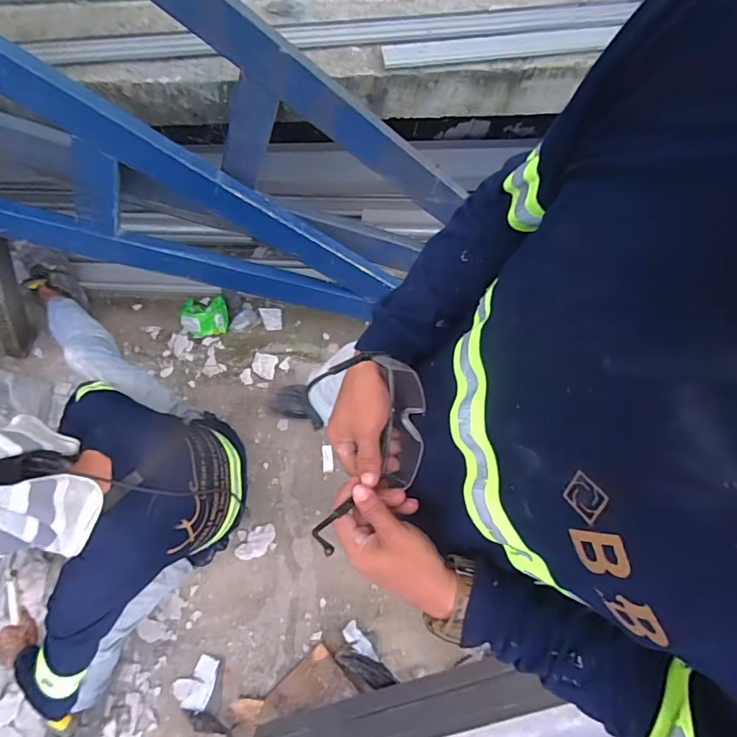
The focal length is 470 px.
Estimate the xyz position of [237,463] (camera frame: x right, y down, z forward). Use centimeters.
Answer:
(-30.1, 21.5, 106.7)

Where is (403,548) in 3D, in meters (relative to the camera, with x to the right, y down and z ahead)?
(0.029, 0.155, 0.415)

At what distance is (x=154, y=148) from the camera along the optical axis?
2.752 feet

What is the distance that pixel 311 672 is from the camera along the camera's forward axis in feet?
4.073

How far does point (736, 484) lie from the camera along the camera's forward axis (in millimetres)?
187

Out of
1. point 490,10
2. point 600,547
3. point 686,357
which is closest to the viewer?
point 686,357

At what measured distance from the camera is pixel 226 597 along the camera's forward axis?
1.288m

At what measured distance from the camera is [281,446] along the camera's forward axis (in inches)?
55.48

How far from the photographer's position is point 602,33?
3.097 ft

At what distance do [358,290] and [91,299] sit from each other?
89.1 cm

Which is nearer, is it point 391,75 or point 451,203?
point 391,75

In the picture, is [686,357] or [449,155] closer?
[686,357]

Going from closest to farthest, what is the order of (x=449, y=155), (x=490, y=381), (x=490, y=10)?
(x=490, y=381) < (x=490, y=10) < (x=449, y=155)

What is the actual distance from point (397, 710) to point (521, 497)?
30.11 inches

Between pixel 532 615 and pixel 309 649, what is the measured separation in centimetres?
105.2

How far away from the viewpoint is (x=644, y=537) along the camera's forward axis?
0.228m

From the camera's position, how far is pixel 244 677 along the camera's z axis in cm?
123.4

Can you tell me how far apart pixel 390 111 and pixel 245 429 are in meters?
0.951

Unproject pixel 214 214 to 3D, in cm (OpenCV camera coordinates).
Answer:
(-33.3, -33.2, 99.4)

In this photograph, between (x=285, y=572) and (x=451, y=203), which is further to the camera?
(x=285, y=572)

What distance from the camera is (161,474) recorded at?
86.3 cm

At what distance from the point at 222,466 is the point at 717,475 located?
948mm

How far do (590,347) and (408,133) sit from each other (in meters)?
1.532
